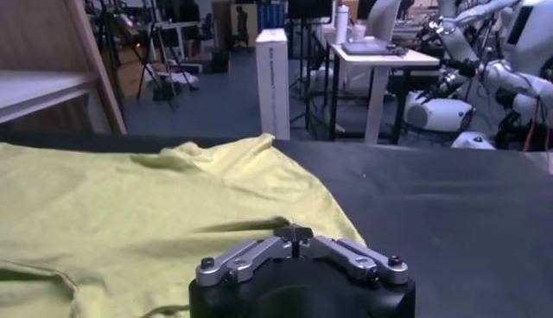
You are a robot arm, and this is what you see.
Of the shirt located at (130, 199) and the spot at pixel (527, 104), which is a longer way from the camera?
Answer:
The spot at pixel (527, 104)
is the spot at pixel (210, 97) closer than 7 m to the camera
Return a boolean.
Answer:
True
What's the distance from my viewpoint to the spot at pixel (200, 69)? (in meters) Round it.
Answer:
~5.0 m
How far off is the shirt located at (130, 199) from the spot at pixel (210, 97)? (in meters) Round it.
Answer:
~3.5 m
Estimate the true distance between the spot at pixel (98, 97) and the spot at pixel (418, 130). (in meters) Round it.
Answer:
~2.3 m
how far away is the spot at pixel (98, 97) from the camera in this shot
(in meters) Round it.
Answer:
~1.1 m
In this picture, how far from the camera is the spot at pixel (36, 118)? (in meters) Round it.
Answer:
~1.2 m
